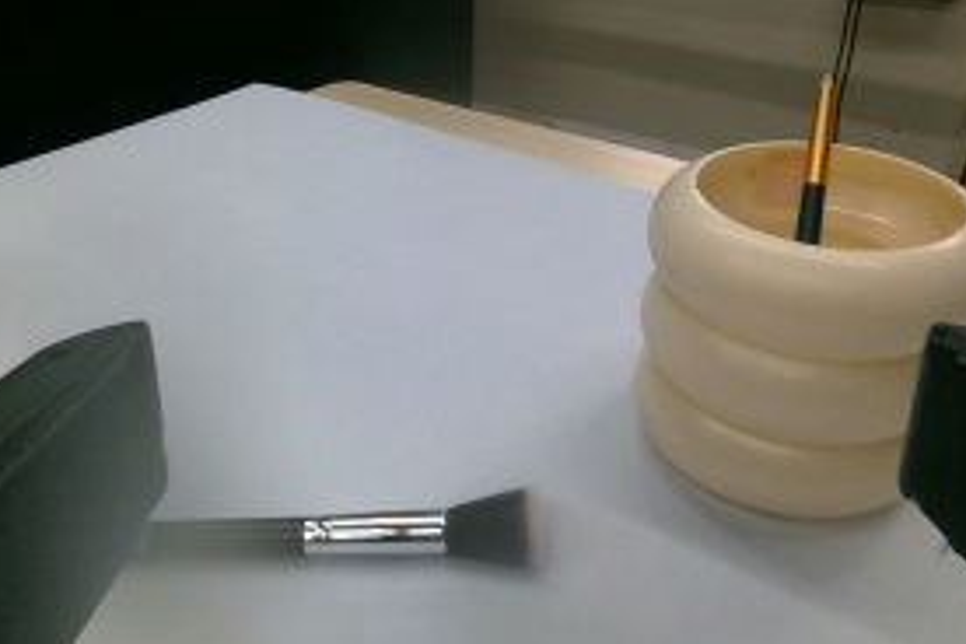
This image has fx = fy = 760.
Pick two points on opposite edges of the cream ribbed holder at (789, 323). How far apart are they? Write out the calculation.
Real span: about 12.9 cm
Edges: (708, 489), (875, 150)
Span in the image = sqrt((875 - 708)^2 + (489 - 150)^2) = 378 px
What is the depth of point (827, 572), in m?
0.235
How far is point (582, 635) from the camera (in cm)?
22.0
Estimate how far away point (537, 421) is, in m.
0.298
